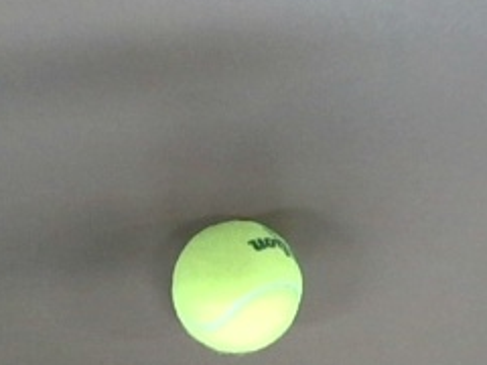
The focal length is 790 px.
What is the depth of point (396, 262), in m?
0.438
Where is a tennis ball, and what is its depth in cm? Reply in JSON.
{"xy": [238, 278], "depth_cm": 37.8}
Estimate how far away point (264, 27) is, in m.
0.416
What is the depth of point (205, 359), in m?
0.445
